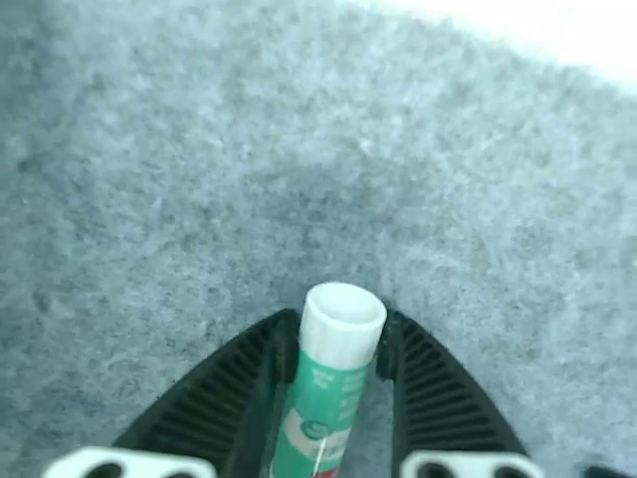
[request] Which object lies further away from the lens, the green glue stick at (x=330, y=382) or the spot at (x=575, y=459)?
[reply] The spot at (x=575, y=459)
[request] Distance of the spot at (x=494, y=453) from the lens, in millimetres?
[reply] 79 mm
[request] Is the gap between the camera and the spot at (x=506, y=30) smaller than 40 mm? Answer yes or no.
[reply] No
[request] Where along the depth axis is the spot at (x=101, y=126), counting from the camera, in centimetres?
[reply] 10.1 cm
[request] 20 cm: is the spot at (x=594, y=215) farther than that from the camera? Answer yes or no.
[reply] No
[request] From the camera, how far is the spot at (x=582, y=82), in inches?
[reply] 3.8 in
